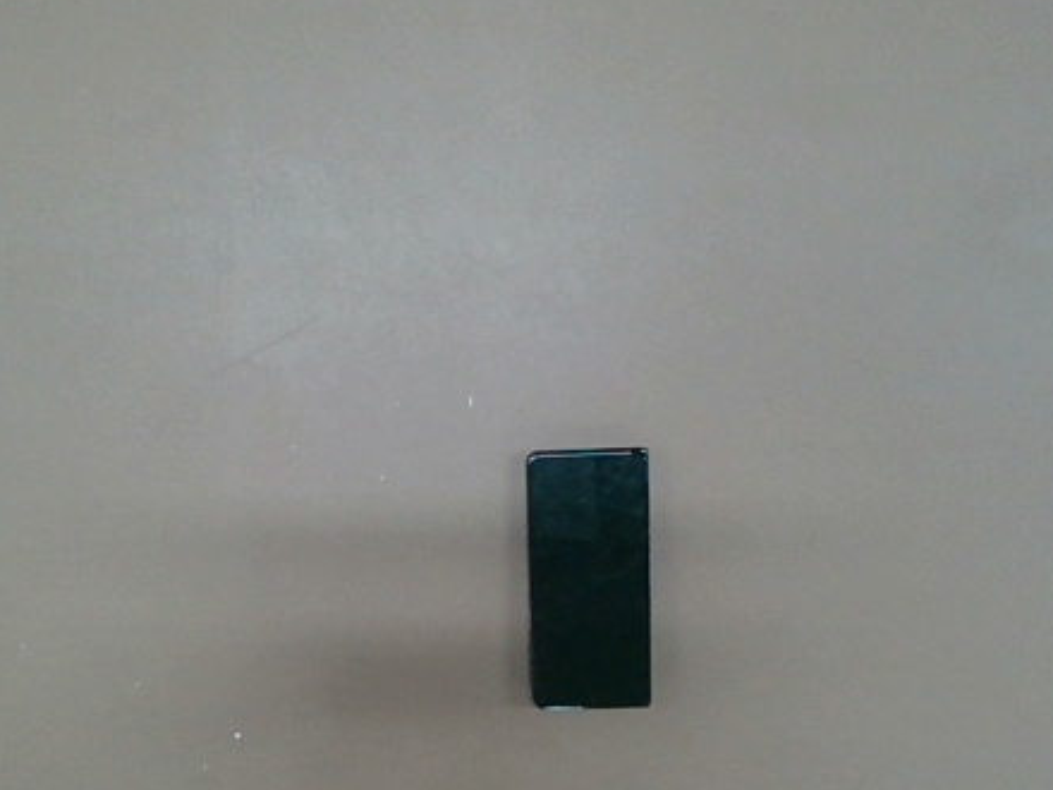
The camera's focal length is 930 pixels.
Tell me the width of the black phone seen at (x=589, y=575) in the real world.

approx. 0.071 meters

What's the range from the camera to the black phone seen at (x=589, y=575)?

approx. 0.554 meters

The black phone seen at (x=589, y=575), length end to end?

approx. 0.156 meters

